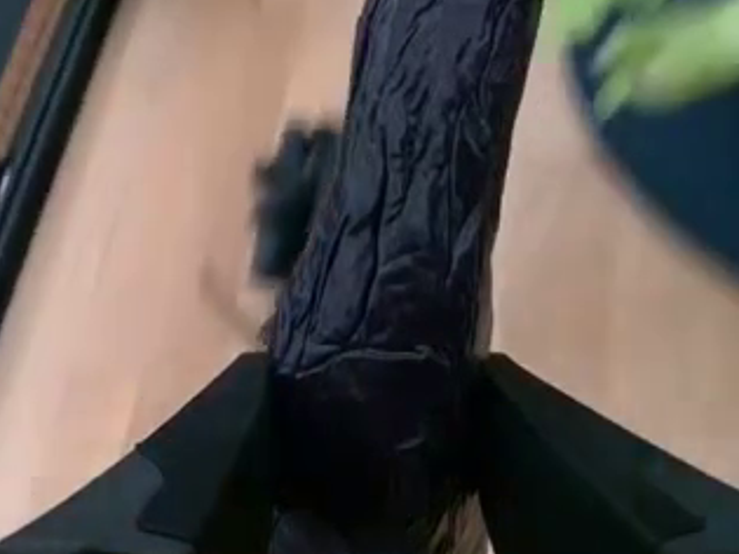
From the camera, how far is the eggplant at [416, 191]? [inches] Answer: 3.6
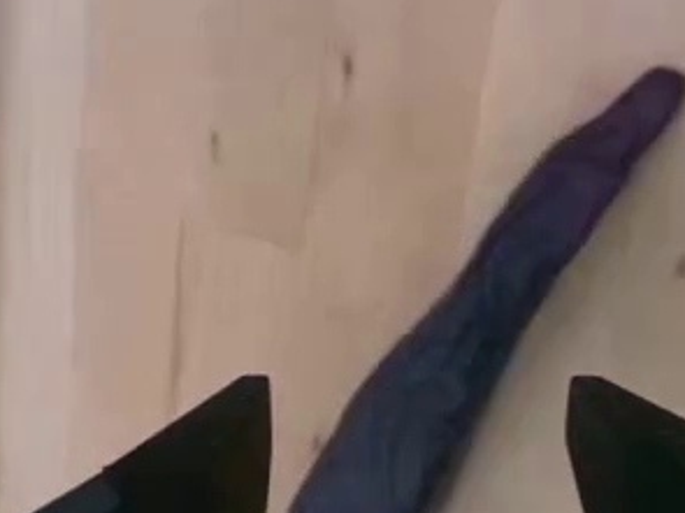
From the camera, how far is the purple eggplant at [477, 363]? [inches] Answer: 6.9
